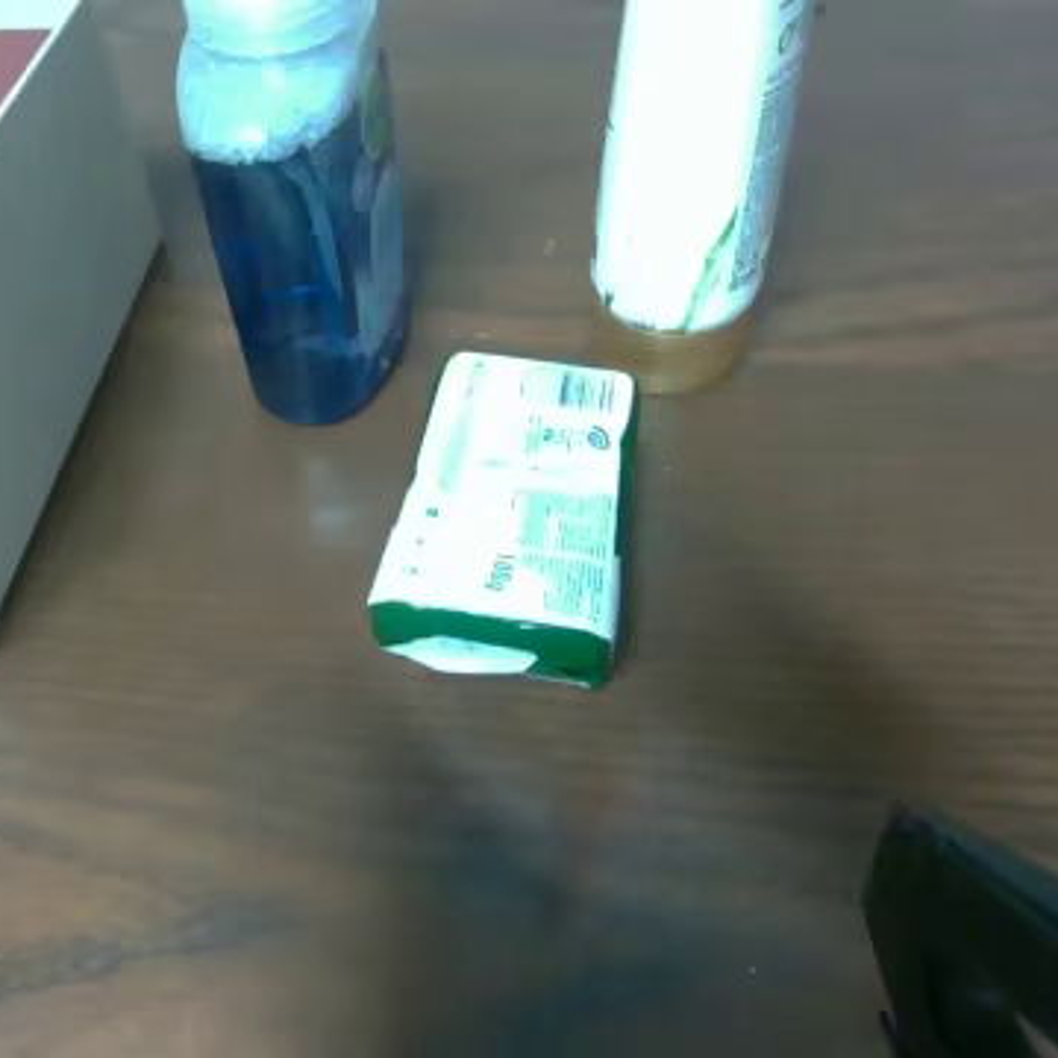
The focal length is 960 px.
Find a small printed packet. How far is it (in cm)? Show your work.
Location: (512, 515)
Edges: (401, 506), (623, 528)
Size in the image = √((623 − 401)² + (528 − 506)²) = 223 px
Real size ≈ 5.3 cm
Distance from the camera = focal length × real size ÷ size in the image = 960 × 5.3 ÷ 223 = 22.8 cm
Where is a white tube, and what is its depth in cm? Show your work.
Location: (697, 148)
Edges: (600, 176), (777, 204)
Size in the image = √((777 − 600)² + (204 − 176)²) = 179 px
Real size ≈ 4.6 cm
Distance from the camera = focal length × real size ÷ size in the image = 960 × 4.6 ÷ 179 = 24.7 cm
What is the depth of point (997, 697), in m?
0.220
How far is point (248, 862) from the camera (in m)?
0.211
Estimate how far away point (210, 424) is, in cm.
29.5
